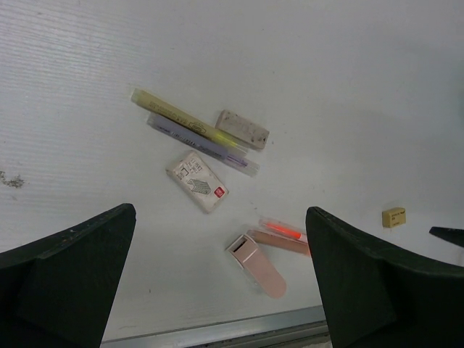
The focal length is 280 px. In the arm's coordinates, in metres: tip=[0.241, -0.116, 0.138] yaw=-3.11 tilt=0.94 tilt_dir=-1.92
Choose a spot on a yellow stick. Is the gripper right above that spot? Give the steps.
Yellow stick: at (172, 113)
Going straight down, the gripper lands at: (163, 192)
Error right in the picture ≈ 0.005 m
Error up in the picture ≈ 0.071 m
Picture right, in the arm's axes = (cos(yaw), sin(yaw)) = (cos(-3.11), sin(-3.11)) = (-1.000, -0.032)
Picture up, in the arm's axes = (-sin(yaw), cos(yaw)) = (0.032, -1.000)
Move = error right · picture right + error up · picture up = 0.005 · (-1.000, -0.032) + 0.071 · (0.032, -1.000) = (-0.003, -0.071) m
Target = tip + move = (0.241, -0.116) + (-0.003, -0.071) = (0.238, -0.187) m
Length of the move = √((-0.003)² + (-0.071)²) = 0.071 m
Lined up (within 0.02 m)? 0.071 ≥ 0.02, so no
